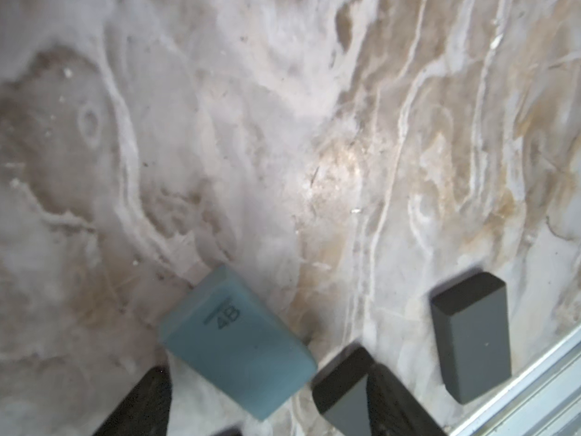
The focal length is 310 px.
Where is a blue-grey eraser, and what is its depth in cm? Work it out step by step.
Pixel: (220, 330)
Edge pixels: (205, 378), (272, 313)
Apparent size = √((272 − 205)² + (378 − 313)²) = 93 px
Actual size ≈ 2.6 cm
Distance from the camera = focal length × actual size ÷ apparent size = 310 × 2.6 ÷ 93 = 8.7 cm
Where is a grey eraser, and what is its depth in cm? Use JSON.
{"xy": [470, 315], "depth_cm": 10.8}
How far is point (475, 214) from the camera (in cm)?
10.9
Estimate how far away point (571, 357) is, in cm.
15.0
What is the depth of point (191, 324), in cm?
8.3
